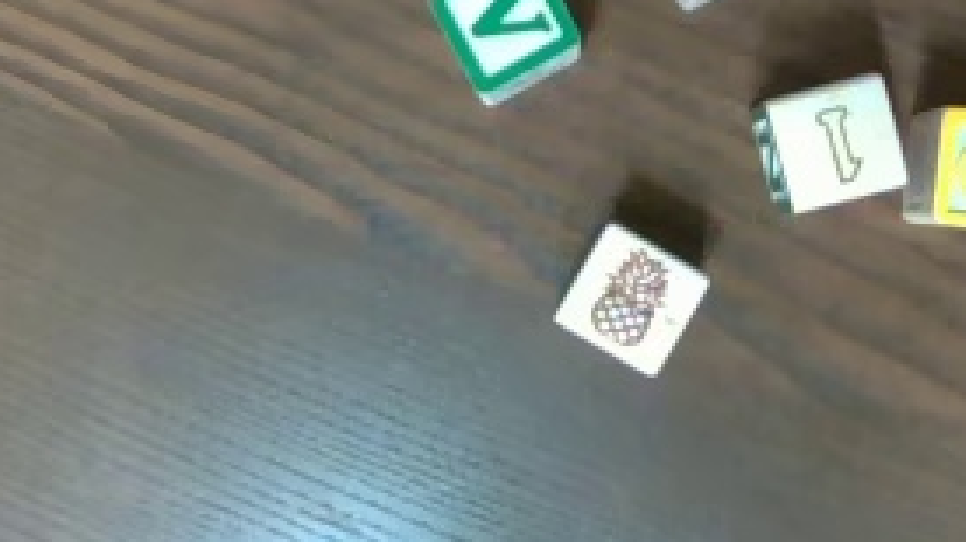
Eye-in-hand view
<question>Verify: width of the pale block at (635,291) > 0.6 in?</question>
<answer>Yes.</answer>
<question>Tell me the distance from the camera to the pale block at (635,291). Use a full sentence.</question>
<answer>Seen from the camera, the pale block at (635,291) lies at a depth of 11.5 in.</answer>
